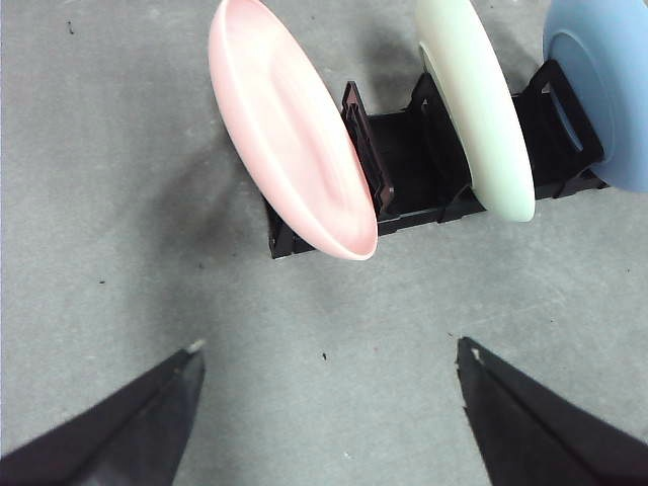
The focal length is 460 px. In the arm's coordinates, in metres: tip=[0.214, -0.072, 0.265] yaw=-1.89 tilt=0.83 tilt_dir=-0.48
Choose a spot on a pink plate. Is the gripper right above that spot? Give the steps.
Pink plate: at (279, 113)
Going straight down, the gripper lands at: (276, 427)
Error right in the picture: about -0.014 m
Error up in the picture: about 0.196 m
Picture right, in the arm's axes = (cos(yaw), sin(yaw)) = (cos(-1.89), sin(-1.89)) = (-0.314, -0.949)
Picture up, in the arm's axes = (-sin(yaw), cos(yaw)) = (0.949, -0.314)
Move = error right * picture right + error up * picture up = -0.014 * (-0.314, -0.949) + 0.196 * (0.949, -0.314) = (0.190, -0.048) m
Target = tip + move = (0.214, -0.072) + (0.190, -0.048) = (0.404, -0.120) m
Distance to move = sqrt(0.190^2 + (-0.048)^2) = 0.196 m
Lined up (within 0.02 m)? 0.196 >= 0.02, so no
